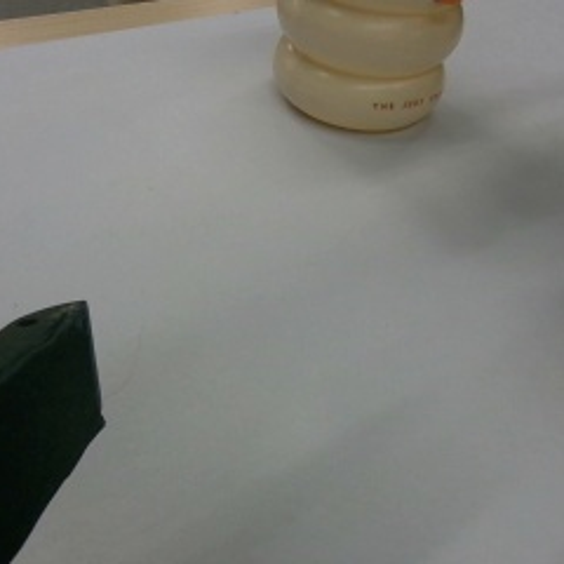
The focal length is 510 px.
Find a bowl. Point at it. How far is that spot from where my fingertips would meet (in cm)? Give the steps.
Where the fingertips would meet: at (344, 316), depth ≈ 11.4 cm
Bowl: at (370, 64), depth ≈ 25.8 cm
Ahead = object depth - fingertip depth = 25.8 - 11.4 = 14.4 cm
Right of the fingertips ≈ 2.5 cm
Down from the fingertips ≈ -11.8 cm
Distance = √(ahead² + right² + down²) = √(14.4² + 2.5² + (-11.8)²) = 18.8 cm
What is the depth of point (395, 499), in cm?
15.6
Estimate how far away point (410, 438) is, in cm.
17.1
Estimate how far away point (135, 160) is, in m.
0.257
